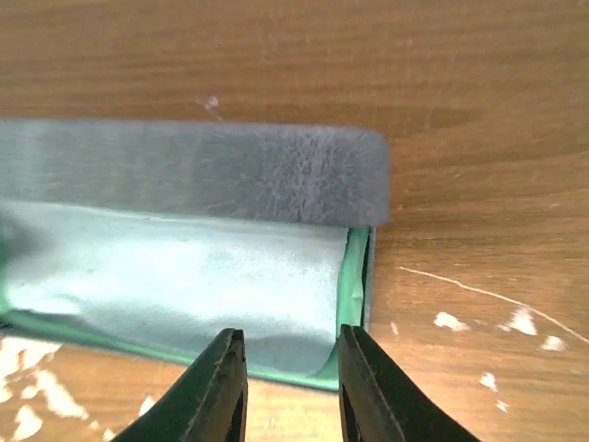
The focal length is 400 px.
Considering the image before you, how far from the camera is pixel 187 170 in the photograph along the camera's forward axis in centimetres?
7.0

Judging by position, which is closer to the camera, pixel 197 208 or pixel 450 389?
pixel 197 208

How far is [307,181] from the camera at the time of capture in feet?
0.217

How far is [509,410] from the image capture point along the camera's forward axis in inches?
5.55

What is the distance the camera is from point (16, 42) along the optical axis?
17.1 cm

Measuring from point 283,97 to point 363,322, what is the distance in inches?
3.43

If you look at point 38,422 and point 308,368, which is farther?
point 38,422

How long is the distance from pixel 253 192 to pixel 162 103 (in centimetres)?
11.1

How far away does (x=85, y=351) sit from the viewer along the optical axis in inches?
6.88

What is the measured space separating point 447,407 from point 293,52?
0.143 meters

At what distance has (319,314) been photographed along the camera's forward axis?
146mm

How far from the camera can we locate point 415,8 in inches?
5.40

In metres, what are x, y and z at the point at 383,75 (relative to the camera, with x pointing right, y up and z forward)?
(0.032, 0.052, 0.141)

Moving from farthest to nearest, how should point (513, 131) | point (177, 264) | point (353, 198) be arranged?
1. point (177, 264)
2. point (513, 131)
3. point (353, 198)

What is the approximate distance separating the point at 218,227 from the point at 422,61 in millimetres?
95

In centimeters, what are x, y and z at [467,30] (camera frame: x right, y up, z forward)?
(6.0, 6.5, 13.4)

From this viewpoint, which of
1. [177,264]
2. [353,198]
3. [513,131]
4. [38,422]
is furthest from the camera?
[38,422]

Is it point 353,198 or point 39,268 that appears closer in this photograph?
point 353,198

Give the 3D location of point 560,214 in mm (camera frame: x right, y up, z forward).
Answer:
(90, 2, 133)

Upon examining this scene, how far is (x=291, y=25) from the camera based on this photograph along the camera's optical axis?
146 mm

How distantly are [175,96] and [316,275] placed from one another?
0.091 metres

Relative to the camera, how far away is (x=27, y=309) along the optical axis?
168 millimetres

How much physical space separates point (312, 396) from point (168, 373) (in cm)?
6.2
